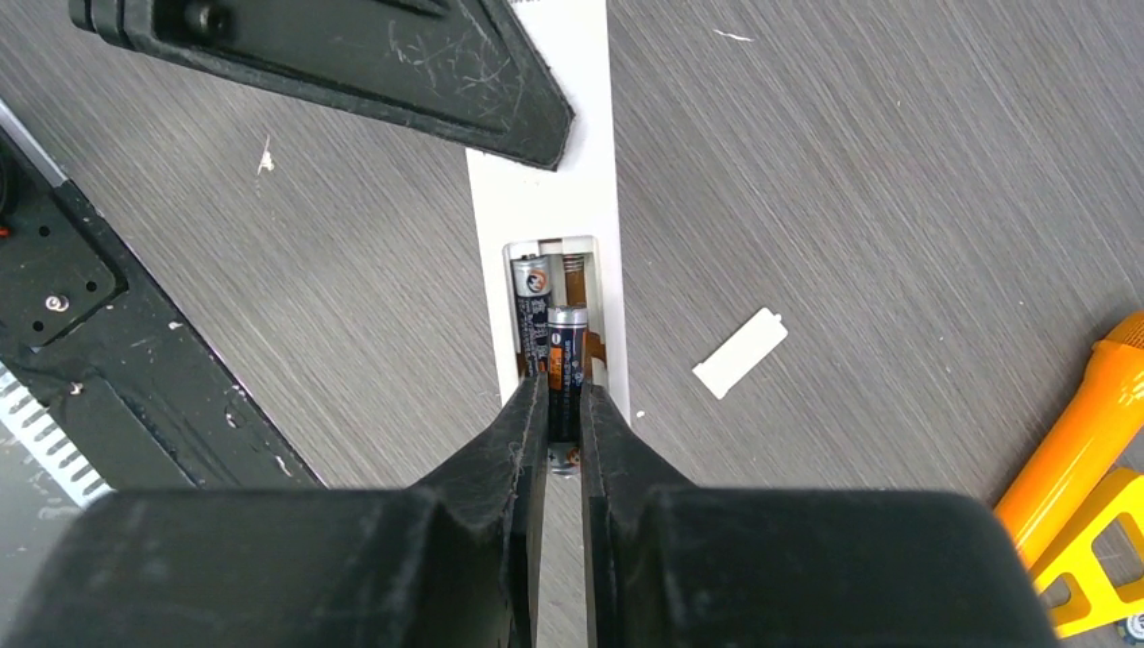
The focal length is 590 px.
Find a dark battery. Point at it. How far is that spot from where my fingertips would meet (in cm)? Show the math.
Where the fingertips would meet: at (563, 392), depth ≈ 14.9 cm
Dark battery: at (565, 316), depth ≈ 14.9 cm
Forward = object depth − fingertip depth = 14.9 − 14.9 = 0.0 cm
Right of the fingertips ≈ 0.1 cm
Down from the fingertips ≈ -1.9 cm
Straight-line distance = √(forward² + right² + down²) = √(0.0² + 0.1² + (-1.9)²) = 1.9 cm
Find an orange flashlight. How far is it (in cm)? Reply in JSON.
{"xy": [1094, 431], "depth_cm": 35.7}
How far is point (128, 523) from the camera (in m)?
0.033
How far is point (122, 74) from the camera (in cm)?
34.1
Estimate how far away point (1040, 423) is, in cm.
39.0
